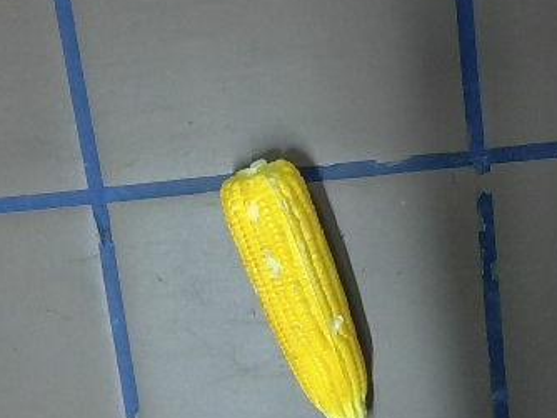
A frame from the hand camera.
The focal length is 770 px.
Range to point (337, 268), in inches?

about 19 in

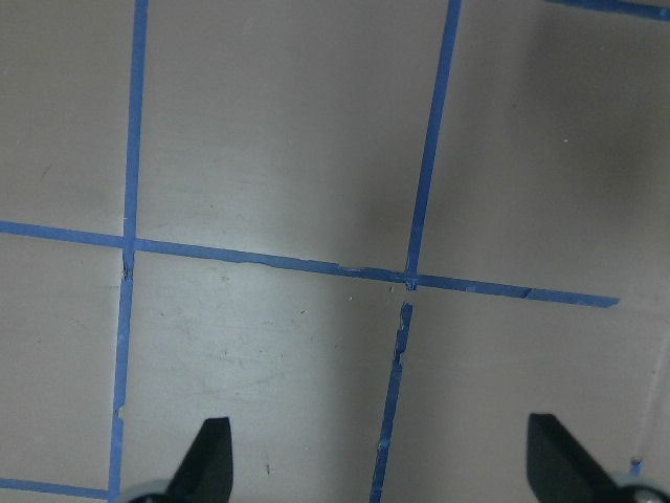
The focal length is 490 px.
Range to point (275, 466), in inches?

about 17 in

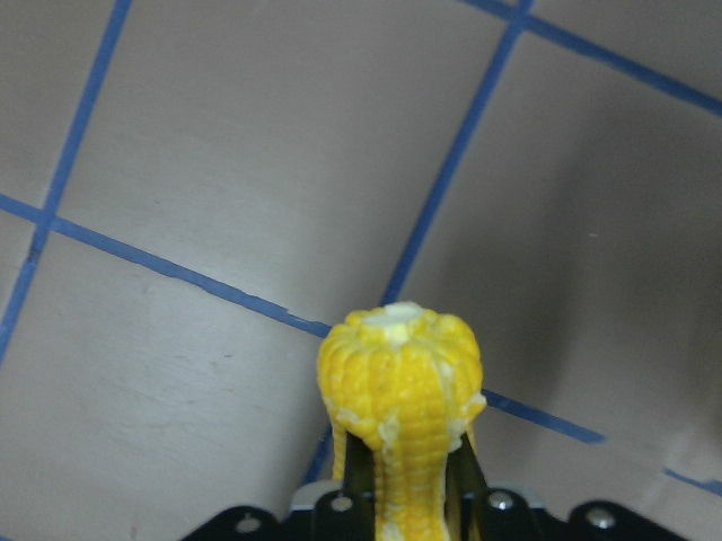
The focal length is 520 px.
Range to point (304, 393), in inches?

about 14 in

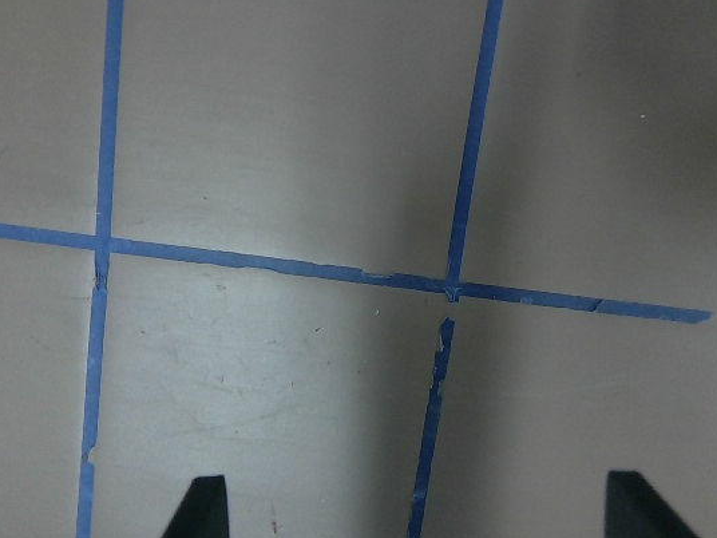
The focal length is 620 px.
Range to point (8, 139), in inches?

about 16 in

